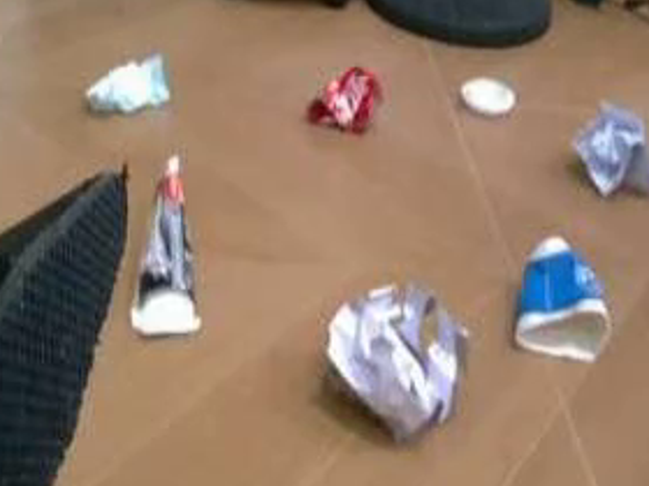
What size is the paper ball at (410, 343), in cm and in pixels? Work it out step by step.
Actual span ≈ 12.1 cm
Opposite edges: (356, 398), (444, 310)
Span in pixels = √((444 − 356)² + (398 − 310)²) = 124 px
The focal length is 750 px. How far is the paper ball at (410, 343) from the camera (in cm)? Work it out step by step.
Distance from the camera = focal length × actual span ÷ span in pixels = 750 × 12.1 ÷ 124 = 73.2 cm
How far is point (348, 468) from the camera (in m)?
0.73
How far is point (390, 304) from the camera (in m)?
0.78
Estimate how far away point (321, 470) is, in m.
0.72
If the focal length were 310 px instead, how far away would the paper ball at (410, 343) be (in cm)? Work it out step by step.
Distance from the camera = focal length × actual span ÷ span in pixels = 310 × 12.1 ÷ 124 = 30.2 cm
